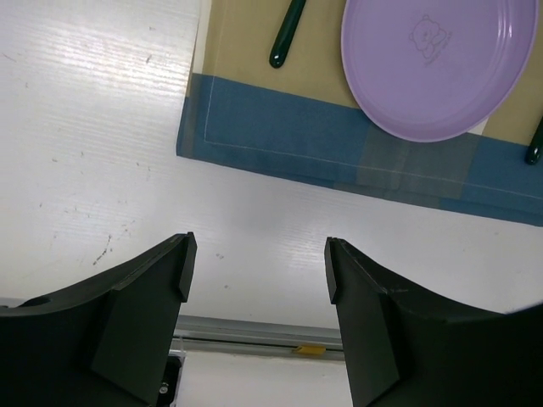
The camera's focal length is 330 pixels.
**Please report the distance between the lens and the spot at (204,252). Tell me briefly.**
Roughly 14.7 inches from the viewpoint.

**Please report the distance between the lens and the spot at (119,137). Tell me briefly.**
Roughly 12.6 inches from the viewpoint.

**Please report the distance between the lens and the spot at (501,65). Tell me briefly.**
Roughly 13.8 inches from the viewpoint.

